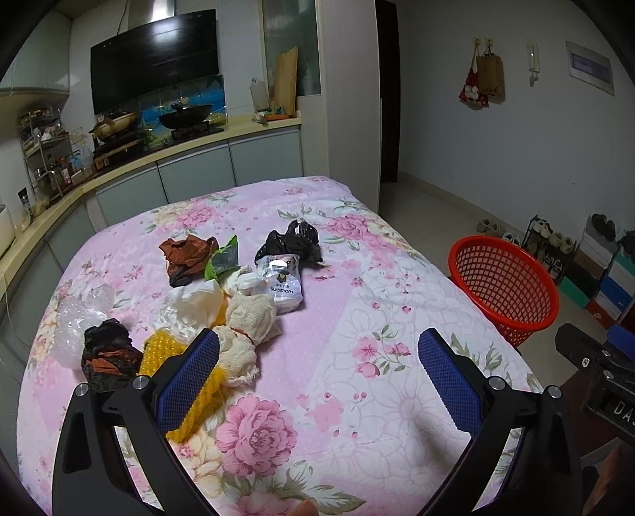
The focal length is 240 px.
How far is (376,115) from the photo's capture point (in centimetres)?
100.7

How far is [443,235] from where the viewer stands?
1573 mm

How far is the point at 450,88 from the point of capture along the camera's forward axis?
4.699 feet

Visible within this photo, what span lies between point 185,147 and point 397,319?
45.25 inches

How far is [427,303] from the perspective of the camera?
0.236m

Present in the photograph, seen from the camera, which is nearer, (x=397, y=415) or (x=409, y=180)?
(x=397, y=415)

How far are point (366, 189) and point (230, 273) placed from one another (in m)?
1.116

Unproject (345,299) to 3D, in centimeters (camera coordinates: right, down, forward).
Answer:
(3.0, 3.7, 25.3)

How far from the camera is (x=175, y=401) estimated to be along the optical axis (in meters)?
0.064

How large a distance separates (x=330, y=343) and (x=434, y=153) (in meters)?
2.321

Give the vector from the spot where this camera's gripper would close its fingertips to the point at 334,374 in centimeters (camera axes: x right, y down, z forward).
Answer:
(1.5, 5.7, 5.7)

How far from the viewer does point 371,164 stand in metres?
1.156

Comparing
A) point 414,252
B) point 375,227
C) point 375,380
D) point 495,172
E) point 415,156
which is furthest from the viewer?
point 415,156

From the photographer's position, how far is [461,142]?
163.4 centimetres

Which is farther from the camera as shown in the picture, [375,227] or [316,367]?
[375,227]

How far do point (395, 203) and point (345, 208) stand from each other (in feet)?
5.726

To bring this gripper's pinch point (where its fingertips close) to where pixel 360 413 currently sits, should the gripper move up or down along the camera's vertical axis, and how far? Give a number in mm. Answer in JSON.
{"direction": "down", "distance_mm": 78}

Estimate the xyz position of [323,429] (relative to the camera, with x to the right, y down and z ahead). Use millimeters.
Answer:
(5, 122, 150)

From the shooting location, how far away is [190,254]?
27.2 cm

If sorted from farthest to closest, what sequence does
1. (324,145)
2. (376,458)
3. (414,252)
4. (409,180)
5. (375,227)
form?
(409,180), (324,145), (375,227), (414,252), (376,458)

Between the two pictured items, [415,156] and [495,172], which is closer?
[495,172]

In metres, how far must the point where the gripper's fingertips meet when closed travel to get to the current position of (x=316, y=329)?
0.100

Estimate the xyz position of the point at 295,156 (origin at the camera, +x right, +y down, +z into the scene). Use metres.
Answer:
(-0.114, -0.579, 1.229)

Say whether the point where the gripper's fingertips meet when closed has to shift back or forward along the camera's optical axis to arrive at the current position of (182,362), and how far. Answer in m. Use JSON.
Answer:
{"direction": "back", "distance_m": 0.053}

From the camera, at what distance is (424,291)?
251 millimetres

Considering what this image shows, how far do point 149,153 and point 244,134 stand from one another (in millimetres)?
486

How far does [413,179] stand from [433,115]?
0.734m
